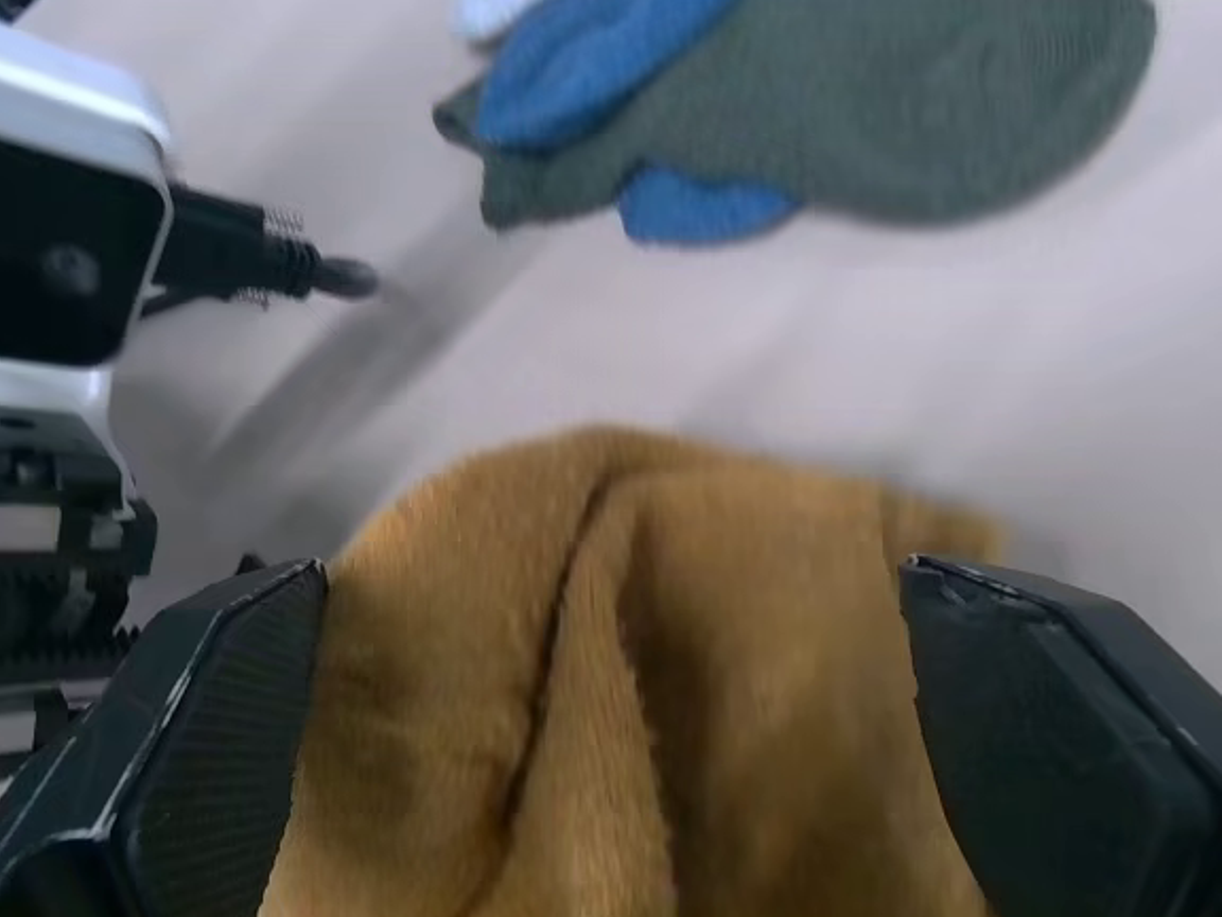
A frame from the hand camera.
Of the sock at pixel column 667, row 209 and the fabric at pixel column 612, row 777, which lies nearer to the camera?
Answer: the fabric
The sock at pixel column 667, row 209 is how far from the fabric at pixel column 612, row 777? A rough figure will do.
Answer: 14 cm
